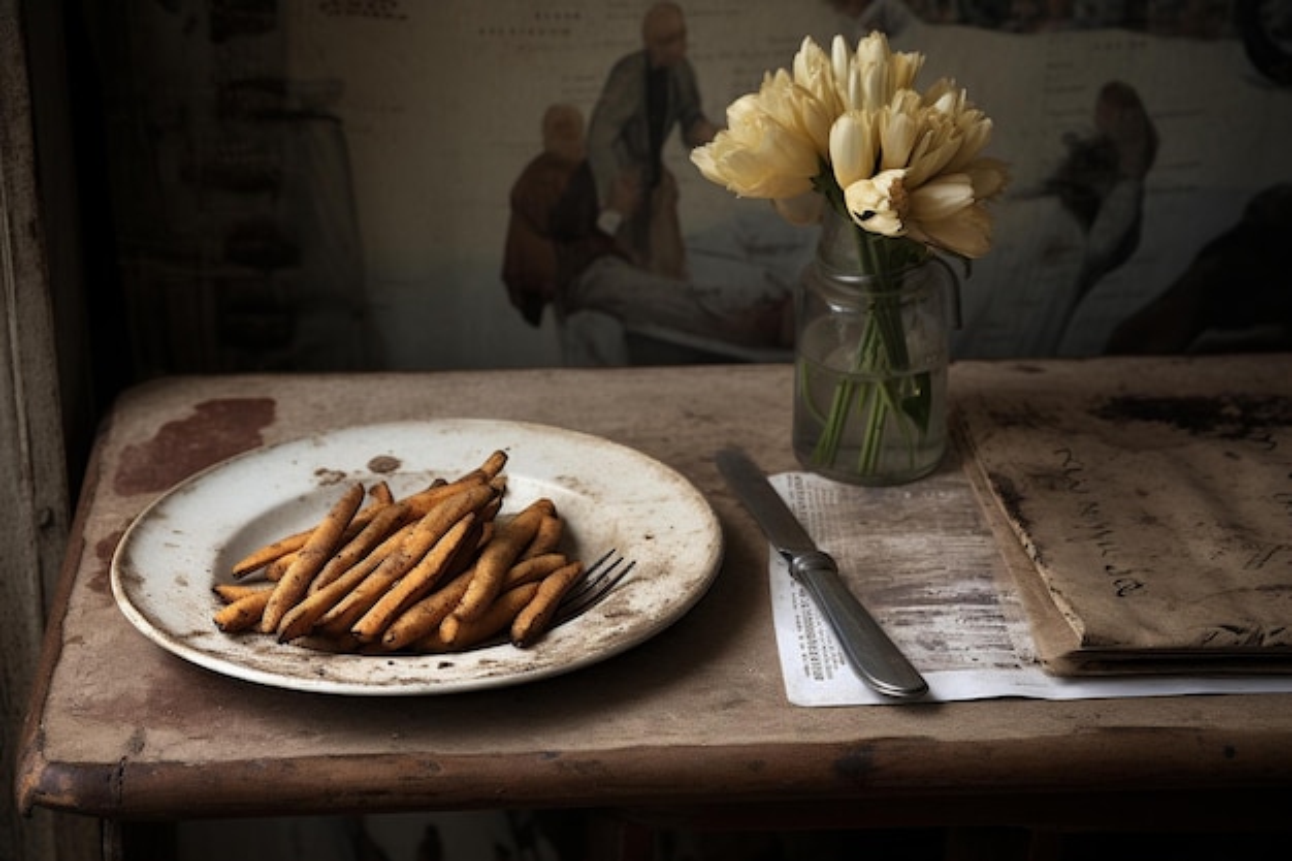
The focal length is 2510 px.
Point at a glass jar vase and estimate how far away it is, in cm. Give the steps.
Location: (871, 360)
Edge pixels: (871, 236), (871, 484)
Apparent size = 484 - 236 = 248 px
True size ~ 11.9 cm
Distance from the camera = focal length * true size / apparent size = 2510 * 11.9 / 248 = 120.4 cm
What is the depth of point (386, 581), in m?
1.07
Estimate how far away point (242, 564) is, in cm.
111.6
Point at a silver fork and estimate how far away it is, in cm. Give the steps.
Location: (593, 585)
Edge pixels: (552, 624), (624, 558)
Apparent size = sqrt((624 - 552)**2 + (624 - 558)**2) = 98 px
True size ~ 4.4 cm
Distance from the camera = focal length * true size / apparent size = 2510 * 4.4 / 98 = 112.7 cm
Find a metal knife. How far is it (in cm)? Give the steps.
Location: (822, 583)
Edge pixels: (723, 449), (909, 696)
Apparent size = sqrt((909 - 723)**2 + (696 - 449)**2) = 309 px
True size ~ 13.6 cm
Distance from the camera = focal length * true size / apparent size = 2510 * 13.6 / 309 = 110.5 cm
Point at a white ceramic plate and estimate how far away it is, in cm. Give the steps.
Location: (409, 461)
Edge pixels: (112, 564), (719, 531)
Apparent size = sqrt((719 - 112)**2 + (564 - 531)**2) = 608 px
True size ~ 27.8 cm
Distance from the camera = focal length * true size / apparent size = 2510 * 27.8 / 608 = 114.8 cm
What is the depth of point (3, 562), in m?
1.28
